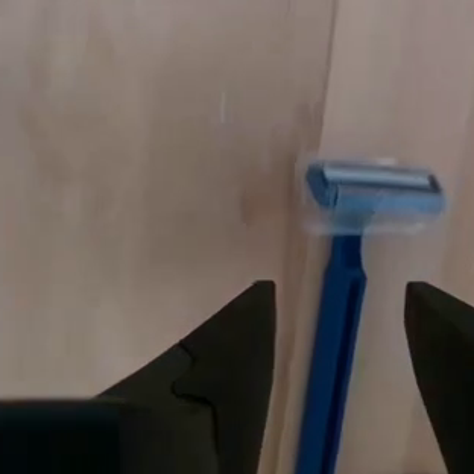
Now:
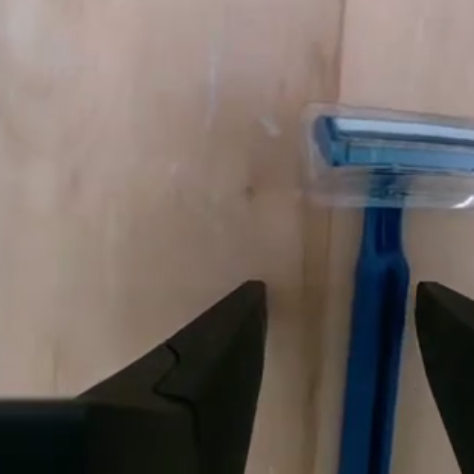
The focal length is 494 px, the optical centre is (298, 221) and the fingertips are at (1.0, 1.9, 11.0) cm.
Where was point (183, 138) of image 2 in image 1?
[193, 167]
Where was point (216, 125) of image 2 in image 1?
[221, 158]
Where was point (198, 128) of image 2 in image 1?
[206, 160]
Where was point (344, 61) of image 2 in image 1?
[325, 114]
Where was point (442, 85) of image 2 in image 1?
[396, 135]
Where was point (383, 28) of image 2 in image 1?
[357, 90]
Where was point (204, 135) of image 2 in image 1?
[210, 166]
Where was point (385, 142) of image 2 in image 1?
[360, 187]
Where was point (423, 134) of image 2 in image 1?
[386, 181]
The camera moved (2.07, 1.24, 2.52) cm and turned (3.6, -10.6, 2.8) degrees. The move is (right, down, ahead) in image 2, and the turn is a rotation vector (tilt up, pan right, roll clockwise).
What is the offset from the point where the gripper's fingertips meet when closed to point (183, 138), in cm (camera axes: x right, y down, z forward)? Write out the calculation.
Same point in image 1: (193, 167)
Lens distortion: small
Without the rotation = (193, 167) rotated by (-3.6, 10.6, -2.8) degrees = (285, 202)
Disparity in x = 285 - 183 = 102 px
Pixels from centre = 285 - 298 = -13 px
Depth = (focal length * move right - pixels from centre * move ahead) / disparity = (494 * 2.07 - (-13) * 2.52) / 102 = (1022.58 - (-32.76)) / 102 = 1055.34 / 102 = 10.3 cm
Right of the camera = (x - centre x) * depth / focal length = (183 - 298) * 10.3 / 494 = -2.4 cm
Down from the camera = (y - centre y) * depth / focal length = (138 - 221) * 10.3 / 494 = -1.7 cm
From the fingertips = (right, down, depth) - fingertips = (-2.4, -1.7, 10.3) - (1.0, 1.9, 11.0) = (-3.4, -3.6, -0.7) cm
Is that point where the fingertips would close? no
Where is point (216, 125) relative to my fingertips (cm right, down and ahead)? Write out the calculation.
Same point in image 1: (221, 158)
Lens distortion: small
Without the rotation = (221, 158) rotated by (-3.6, 10.6, -2.8) degrees = (311, 192)
Disparity in x = 311 - 216 = 95 px
Pixels from centre = 311 - 298 = 13 px
Depth = (focal length * move right - pixels from centre * move ahead) / disparity = (494 * 2.07 - 13 * 2.52) / 95 = (1022.58 - 32.76) / 95 = 989.82 / 95 = 10.4 cm
Right of the camera = (x - centre x) * depth / focal length = (216 - 298) * 10.4 / 494 = -1.7 cm
Down from the camera = (y - centre y) * depth / focal length = (125 - 221) * 10.4 / 494 = -2.0 cm
From the fingertips = (right, down, depth) - fingertips = (-1.7, -2.0, 10.4) - (1.0, 1.9, 11.0) = (-2.7, -3.9, -0.6) cm
Is that point where the fingertips would close? no
